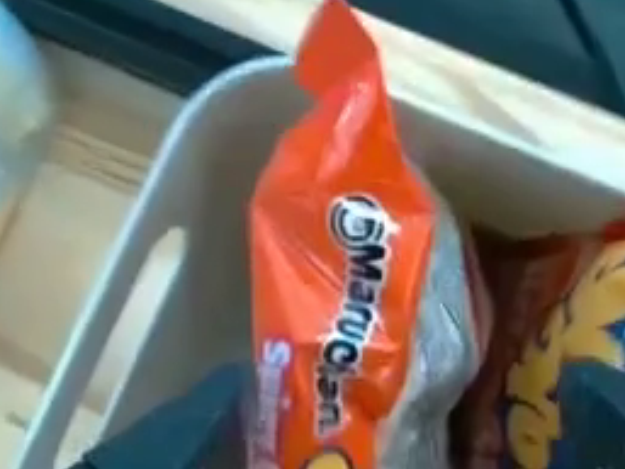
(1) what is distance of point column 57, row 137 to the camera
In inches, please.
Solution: 9.5 inches.
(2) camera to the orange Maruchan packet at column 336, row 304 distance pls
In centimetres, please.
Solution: 11.3 centimetres.
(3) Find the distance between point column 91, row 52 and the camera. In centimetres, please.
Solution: 23.6 centimetres.
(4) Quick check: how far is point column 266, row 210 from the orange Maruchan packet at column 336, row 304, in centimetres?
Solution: 1.8 centimetres.
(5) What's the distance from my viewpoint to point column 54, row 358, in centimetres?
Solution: 23.2 centimetres.
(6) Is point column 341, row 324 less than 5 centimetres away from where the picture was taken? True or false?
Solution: False.
